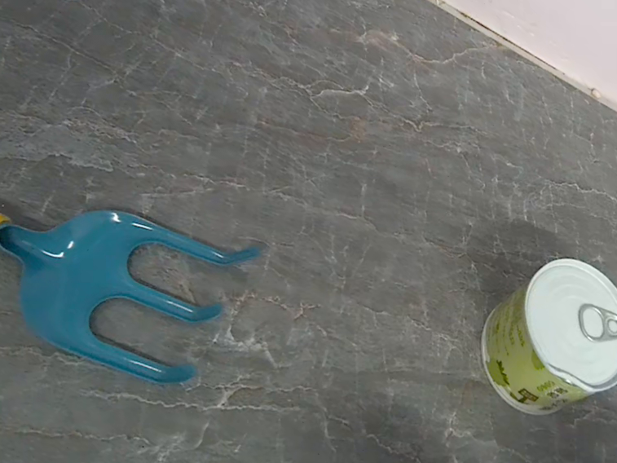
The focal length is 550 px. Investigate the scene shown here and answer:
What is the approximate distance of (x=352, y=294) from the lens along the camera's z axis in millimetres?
347

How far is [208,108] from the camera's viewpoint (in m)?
0.387

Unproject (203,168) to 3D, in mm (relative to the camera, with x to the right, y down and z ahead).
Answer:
(-57, -36, 368)

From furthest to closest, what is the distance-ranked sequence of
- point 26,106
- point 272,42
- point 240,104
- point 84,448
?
1. point 272,42
2. point 240,104
3. point 26,106
4. point 84,448

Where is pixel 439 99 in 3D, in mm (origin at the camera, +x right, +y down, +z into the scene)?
(104, -98, 426)

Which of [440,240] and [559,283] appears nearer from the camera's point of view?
[559,283]

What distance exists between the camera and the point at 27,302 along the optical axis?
0.316 metres

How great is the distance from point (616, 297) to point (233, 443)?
229 millimetres

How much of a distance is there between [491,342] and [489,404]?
0.036 m

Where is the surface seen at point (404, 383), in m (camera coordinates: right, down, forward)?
(0.058, 0.085, 0.327)

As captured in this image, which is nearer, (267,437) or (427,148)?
(267,437)

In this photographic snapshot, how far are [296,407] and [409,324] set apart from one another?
0.080 m

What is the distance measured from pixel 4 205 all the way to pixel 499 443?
0.294 metres

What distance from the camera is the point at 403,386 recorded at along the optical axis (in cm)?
32.6

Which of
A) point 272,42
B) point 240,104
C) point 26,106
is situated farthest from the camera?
point 272,42

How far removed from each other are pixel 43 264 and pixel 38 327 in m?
0.030

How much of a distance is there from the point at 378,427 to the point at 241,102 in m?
0.216

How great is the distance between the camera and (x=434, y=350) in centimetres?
33.8

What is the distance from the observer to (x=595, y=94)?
47.9 centimetres

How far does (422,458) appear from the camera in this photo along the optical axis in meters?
0.310

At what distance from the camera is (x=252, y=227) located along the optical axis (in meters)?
0.356

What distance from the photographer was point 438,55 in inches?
17.60

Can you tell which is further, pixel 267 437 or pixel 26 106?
pixel 26 106
